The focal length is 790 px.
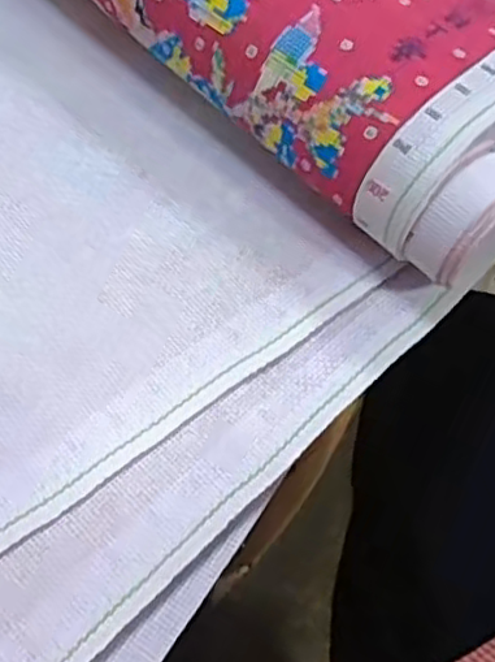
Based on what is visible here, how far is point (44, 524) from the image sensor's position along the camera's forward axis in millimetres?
340

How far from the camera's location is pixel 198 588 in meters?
0.343

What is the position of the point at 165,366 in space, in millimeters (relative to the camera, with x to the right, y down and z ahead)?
(-40, 16, 383)

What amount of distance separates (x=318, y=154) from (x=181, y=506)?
0.184m

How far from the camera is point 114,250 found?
0.415 m

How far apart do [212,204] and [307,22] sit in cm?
10.7

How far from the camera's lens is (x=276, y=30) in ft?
1.327

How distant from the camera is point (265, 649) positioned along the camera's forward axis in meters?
0.993

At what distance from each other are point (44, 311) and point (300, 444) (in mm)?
142

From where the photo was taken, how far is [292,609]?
3.310 feet

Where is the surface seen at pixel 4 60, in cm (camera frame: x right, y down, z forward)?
(-15.2, -16.9, 48.5)

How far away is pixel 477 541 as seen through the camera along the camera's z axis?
1.771ft

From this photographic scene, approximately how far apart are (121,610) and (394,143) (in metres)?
0.243

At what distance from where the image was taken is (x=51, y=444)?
1.176 feet

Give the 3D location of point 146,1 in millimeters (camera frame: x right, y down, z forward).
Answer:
(-57, -184, 434)

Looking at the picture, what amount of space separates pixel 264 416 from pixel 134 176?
16.2cm

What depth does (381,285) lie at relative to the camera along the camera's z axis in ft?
1.373

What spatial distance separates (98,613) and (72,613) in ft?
0.035
